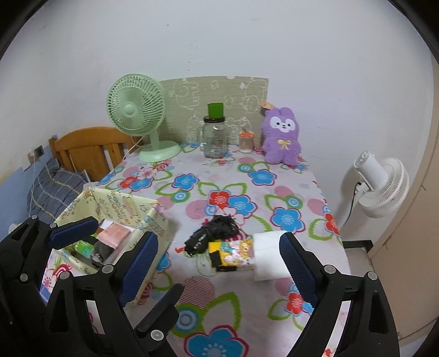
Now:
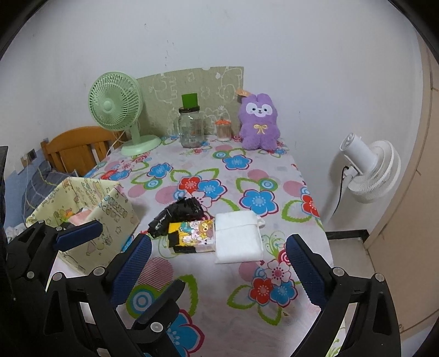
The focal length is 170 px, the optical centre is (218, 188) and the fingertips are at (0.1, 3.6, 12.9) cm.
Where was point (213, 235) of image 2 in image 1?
[254, 255]
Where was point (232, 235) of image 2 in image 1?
[270, 254]
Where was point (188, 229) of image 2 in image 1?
[229, 249]
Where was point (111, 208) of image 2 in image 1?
[151, 229]
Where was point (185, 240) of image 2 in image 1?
[228, 260]
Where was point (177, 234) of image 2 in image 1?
[218, 254]
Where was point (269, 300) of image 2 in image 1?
[302, 311]
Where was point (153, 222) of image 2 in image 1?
[190, 240]
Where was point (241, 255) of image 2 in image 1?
[278, 273]
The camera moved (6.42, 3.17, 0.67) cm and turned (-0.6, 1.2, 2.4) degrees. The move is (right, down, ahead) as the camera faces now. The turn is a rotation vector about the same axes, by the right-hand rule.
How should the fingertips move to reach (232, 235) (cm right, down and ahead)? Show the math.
Same point in image 1: (270, 254)
Lens distortion: too large to triangulate
Estimated depth ≈ 24.9 cm
Right of the camera ≈ 2.2 cm
Down from the camera ≈ 7.1 cm
Offset = (right, down, depth) - fingertips = (2.2, 7.1, 24.9) - (0.1, 3.6, 12.9) = (2.1, 3.5, 12.0) cm
Is that point where the fingertips would close? no
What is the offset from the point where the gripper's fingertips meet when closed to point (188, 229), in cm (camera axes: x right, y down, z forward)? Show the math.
Same point in image 1: (229, 249)
Lens distortion: small
Without the rotation = (229, 249) rotated by (0.6, -1.2, -2.4) degrees = (228, 246)
Disparity in x = 228 - 188 = 40 px
Pixels from centre = 228 - 218 = 10 px
Depth = (focal length × move right - pixels from centre × move ahead) / disparity = (170 × 6.42 - 10 × 0.67) / 40 = (1091.4 - 6.7) / 40 = 1084.7 / 40 = 27.1 cm
Right of the camera ≈ -4.8 cm
Down from the camera ≈ 6.7 cm
Offset = (right, down, depth) - fingertips = (-4.8, 6.7, 27.1) - (0.1, 3.6, 12.9) = (-4.9, 3.1, 14.2) cm
Is that point where the fingertips would close? no
